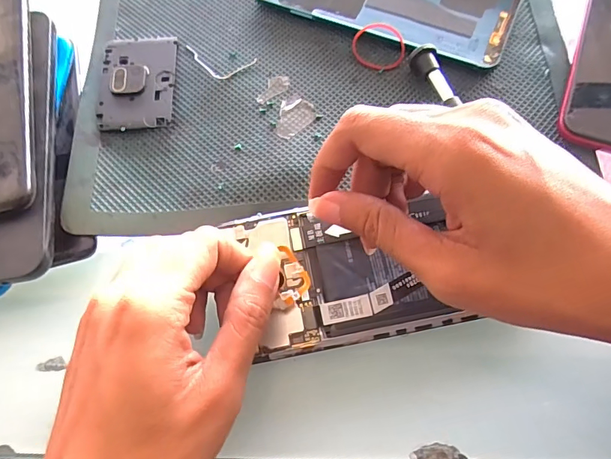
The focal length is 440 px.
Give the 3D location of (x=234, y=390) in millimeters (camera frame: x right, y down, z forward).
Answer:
(-27, 62, 169)

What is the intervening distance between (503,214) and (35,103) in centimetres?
24.0

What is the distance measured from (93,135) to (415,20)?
21.2cm

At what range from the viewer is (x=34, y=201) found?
0.22 meters

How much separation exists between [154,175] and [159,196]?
0.043ft

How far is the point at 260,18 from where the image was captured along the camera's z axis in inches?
11.23

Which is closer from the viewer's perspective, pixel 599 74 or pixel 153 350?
pixel 153 350

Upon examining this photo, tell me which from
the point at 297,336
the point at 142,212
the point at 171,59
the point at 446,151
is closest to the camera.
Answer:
the point at 446,151

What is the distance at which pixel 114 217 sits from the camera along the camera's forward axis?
0.24m

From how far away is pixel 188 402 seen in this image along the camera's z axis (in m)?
0.16

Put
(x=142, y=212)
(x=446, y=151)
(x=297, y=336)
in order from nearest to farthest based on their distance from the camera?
1. (x=446, y=151)
2. (x=297, y=336)
3. (x=142, y=212)

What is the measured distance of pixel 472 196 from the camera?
0.14 m

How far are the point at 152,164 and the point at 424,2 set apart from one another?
0.20 meters

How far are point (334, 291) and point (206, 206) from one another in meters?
0.09

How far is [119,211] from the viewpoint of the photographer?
24.4 centimetres

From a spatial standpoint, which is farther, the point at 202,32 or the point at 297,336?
the point at 202,32

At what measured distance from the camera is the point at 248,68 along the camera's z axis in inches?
10.74

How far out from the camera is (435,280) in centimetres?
15.8

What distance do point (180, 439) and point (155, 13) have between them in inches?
10.40

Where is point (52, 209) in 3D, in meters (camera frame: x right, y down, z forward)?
(-0.131, -0.010, 0.227)

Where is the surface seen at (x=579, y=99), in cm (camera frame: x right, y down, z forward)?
(15.3, -7.3, 24.5)

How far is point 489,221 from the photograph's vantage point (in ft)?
0.46

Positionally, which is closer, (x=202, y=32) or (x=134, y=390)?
(x=134, y=390)
